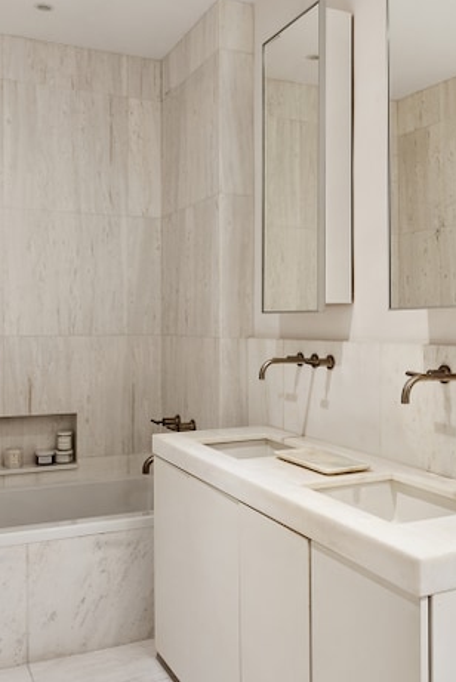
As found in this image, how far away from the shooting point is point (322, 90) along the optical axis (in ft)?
7.67

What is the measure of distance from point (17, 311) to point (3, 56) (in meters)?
1.21

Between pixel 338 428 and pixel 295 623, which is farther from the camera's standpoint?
pixel 338 428

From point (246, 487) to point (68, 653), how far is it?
1.27 metres

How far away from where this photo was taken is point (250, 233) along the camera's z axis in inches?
121

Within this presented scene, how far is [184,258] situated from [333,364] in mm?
1283

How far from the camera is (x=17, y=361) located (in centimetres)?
352

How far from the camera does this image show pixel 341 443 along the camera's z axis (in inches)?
92.7

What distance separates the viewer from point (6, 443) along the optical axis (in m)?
3.55

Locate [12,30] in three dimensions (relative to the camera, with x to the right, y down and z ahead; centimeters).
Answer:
(-101, -146, 341)

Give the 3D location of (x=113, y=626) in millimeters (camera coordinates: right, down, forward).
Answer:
(-423, 1055, 2726)

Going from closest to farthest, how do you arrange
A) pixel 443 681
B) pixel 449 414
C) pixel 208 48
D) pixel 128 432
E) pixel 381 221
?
pixel 443 681
pixel 449 414
pixel 381 221
pixel 208 48
pixel 128 432

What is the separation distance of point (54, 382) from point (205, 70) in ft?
5.37

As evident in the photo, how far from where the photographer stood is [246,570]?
73.5 inches

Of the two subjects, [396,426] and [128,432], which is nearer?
[396,426]

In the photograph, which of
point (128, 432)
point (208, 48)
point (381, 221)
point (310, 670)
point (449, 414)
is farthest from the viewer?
point (128, 432)

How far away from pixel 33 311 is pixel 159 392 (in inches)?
30.2

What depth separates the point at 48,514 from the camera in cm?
339

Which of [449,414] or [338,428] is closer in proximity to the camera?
[449,414]

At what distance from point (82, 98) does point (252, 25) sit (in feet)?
3.33

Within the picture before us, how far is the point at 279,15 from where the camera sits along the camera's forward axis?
2.83 meters

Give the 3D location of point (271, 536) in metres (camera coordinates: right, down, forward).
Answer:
(0.10, 0.46, 1.73)

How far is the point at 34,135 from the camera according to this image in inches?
139
